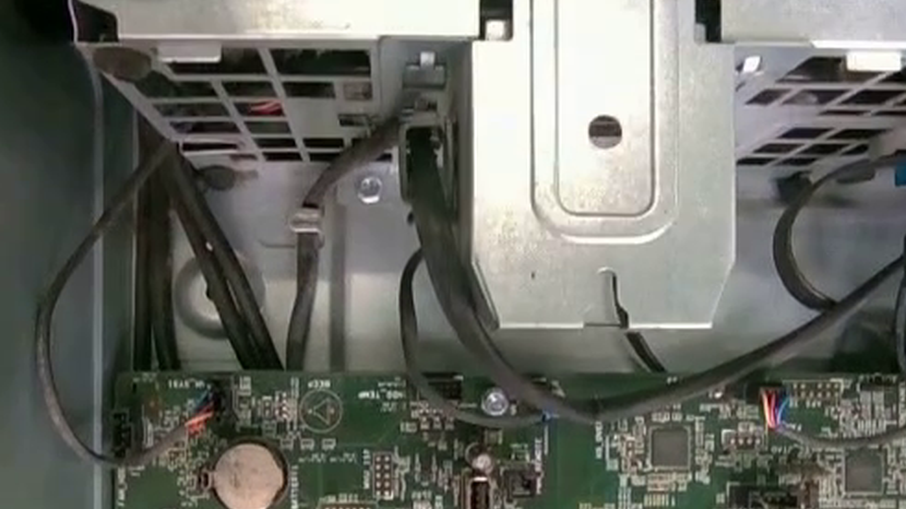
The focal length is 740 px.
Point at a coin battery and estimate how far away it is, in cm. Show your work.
Location: (248, 476)
Opposite edges: (220, 504), (278, 447)
Apparent size = √((278 − 220)² + (504 − 447)²) = 81 px
Physical size ≈ 2.3 cm
Depth = focal length × physical size / apparent size = 740 × 2.3 / 81 = 21.0 cm
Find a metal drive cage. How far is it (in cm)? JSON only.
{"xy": [600, 91], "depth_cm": 13.2}
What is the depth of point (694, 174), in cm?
13.2
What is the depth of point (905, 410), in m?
0.215
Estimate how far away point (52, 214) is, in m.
0.178
